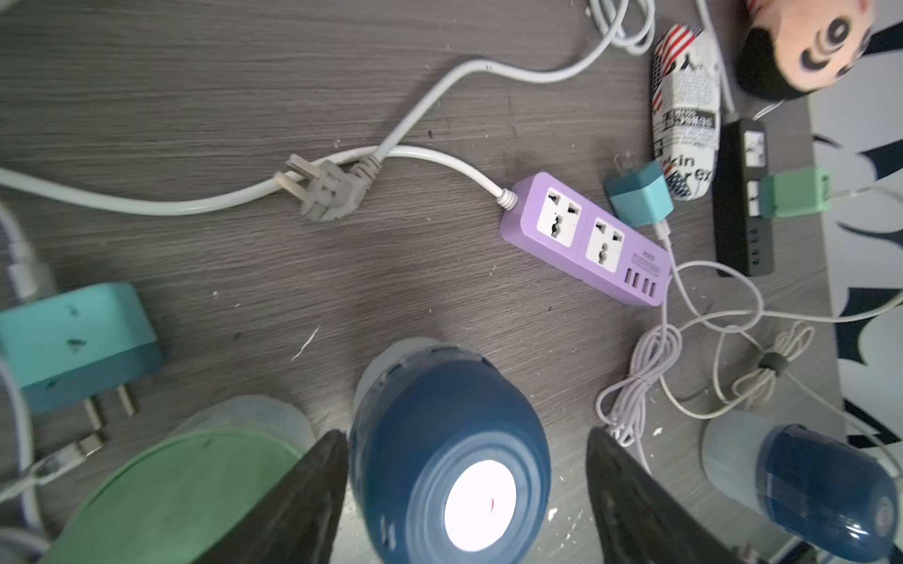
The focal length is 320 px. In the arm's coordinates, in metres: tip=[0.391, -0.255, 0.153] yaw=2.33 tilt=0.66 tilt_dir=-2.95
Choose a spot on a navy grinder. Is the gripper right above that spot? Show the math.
Navy grinder: pixel (449, 454)
Going straight down, the gripper lands at: (438, 424)
Offset right in the picture ≈ 0.004 m
Offset up in the picture ≈ -0.009 m
Picture right, in the arm's axes = (cos(yaw), sin(yaw)) = (cos(2.33), sin(2.33)) = (-0.688, 0.725)
Picture up, in the arm's axes = (-sin(yaw), cos(yaw)) = (-0.725, -0.688)
Move = offset right × picture right + offset up × picture up = 0.004 × (-0.688, 0.725) + (-0.009) × (-0.725, -0.688) = (0.004, 0.009) m
Goal = tip + move = (0.391, -0.255) + (0.004, 0.009) = (0.395, -0.246) m
Distance to move = √(0.004² + 0.009²) = 0.010 m
Lined up (within 0.02 m)? 0.010 < 0.02, so yes
